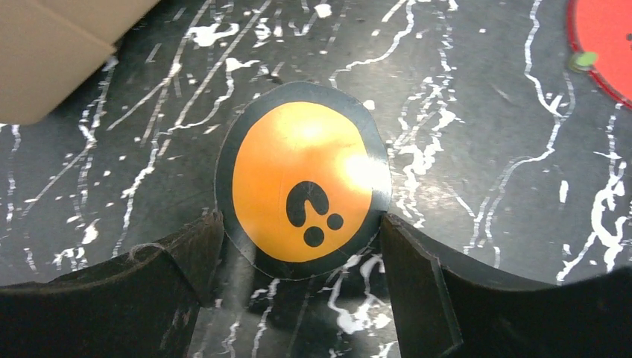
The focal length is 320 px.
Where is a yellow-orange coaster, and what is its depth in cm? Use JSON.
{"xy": [302, 175], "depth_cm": 14.8}
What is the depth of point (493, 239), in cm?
15.5
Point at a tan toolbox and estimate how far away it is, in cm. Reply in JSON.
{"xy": [52, 52], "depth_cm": 11.5}
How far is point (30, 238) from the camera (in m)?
0.153
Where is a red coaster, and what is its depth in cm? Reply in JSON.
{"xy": [607, 38], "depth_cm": 14.9}
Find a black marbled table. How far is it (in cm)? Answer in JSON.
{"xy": [485, 112], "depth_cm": 15.2}
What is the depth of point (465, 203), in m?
0.154
